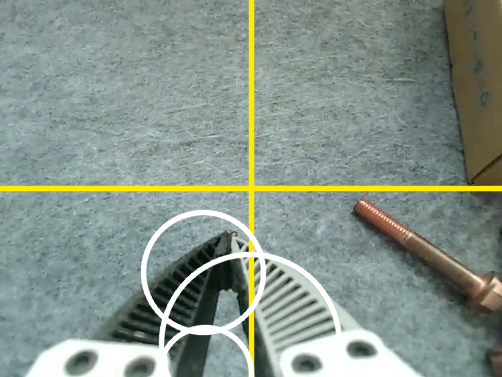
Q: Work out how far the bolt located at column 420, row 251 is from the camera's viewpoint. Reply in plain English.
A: 168 millimetres from the camera.
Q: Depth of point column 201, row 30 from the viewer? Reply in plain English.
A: It's about 251 millimetres away.
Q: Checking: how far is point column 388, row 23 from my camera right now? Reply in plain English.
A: It's about 252 millimetres away.
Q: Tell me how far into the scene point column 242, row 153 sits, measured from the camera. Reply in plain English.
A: Maybe 204 millimetres.
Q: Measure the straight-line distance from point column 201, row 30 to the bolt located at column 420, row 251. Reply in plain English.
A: Somewhere around 201 millimetres.
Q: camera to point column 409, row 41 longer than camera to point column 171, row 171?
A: Yes.
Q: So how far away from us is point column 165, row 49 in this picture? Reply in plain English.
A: 243 millimetres.
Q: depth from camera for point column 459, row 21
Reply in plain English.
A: Roughly 224 millimetres from the viewpoint.
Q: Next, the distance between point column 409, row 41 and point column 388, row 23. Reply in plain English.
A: About 21 millimetres, straight-line.
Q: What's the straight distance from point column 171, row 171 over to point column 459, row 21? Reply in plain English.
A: My estimate is 203 millimetres.
